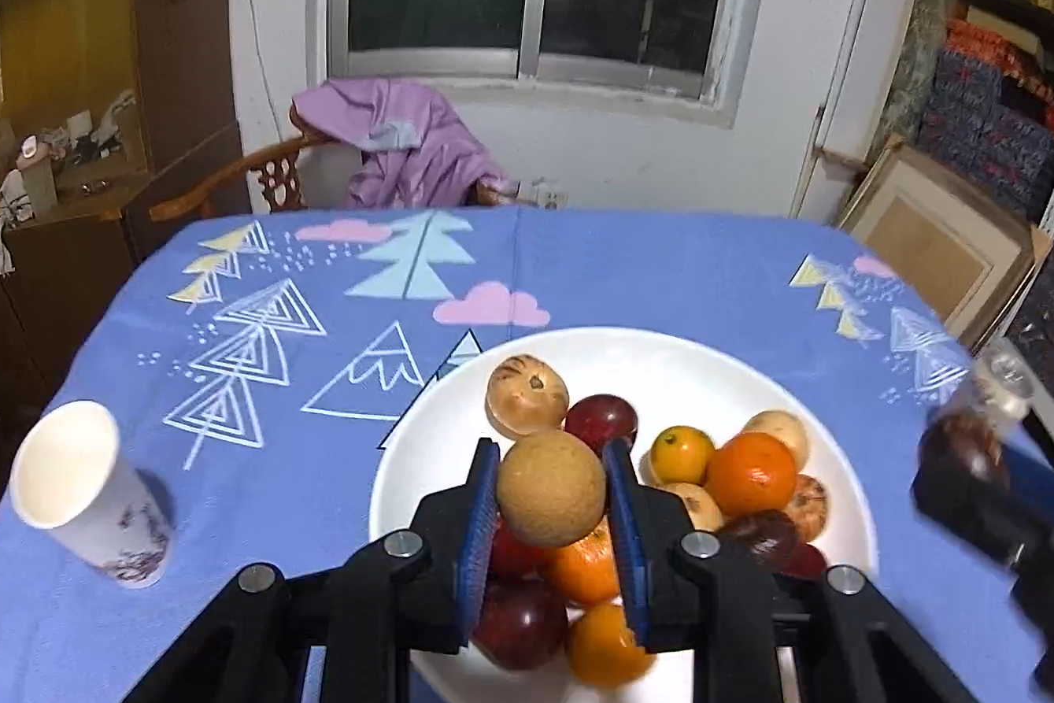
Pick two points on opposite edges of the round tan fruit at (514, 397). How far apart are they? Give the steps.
Physical size ≈ 4.6 cm
Opposite edges: (485, 406), (565, 383)
Apparent size = √((565 − 485)² + (406 − 383)²) = 83 px
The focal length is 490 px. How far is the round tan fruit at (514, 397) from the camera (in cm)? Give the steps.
Distance from the camera = focal length × physical size / apparent size = 490 × 4.6 / 83 = 27.2 cm
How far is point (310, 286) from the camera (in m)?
0.369
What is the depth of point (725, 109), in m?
1.231
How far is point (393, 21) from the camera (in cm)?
108.5
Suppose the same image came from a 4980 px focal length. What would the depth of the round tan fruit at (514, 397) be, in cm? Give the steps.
Distance from the camera = focal length × physical size / apparent size = 4980 × 4.6 / 83 = 276.0 cm
